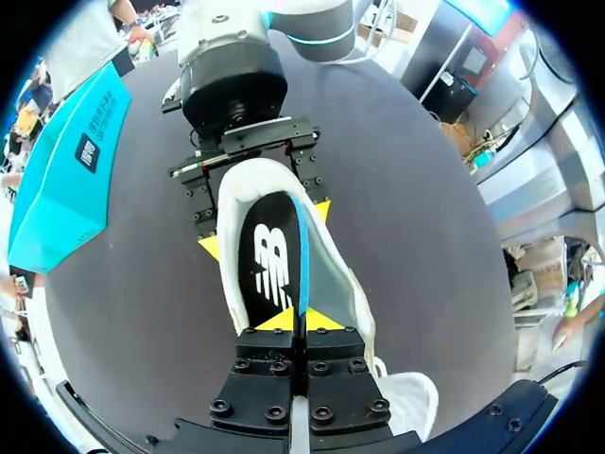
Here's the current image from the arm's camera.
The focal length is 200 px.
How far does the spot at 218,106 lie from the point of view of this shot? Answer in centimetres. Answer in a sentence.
The camera sees the spot at 218,106 at a depth of 9.7 centimetres.

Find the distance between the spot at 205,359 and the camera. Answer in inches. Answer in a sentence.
The camera is separated from the spot at 205,359 by 6.7 inches.

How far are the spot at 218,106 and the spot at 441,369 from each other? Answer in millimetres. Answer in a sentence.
The actual distance between the spot at 218,106 and the spot at 441,369 is close to 387 millimetres.

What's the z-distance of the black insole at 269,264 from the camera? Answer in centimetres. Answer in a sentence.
The range from the camera to the black insole at 269,264 is 11.9 centimetres.

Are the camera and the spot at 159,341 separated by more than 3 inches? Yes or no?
Yes

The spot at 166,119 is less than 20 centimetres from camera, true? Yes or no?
No

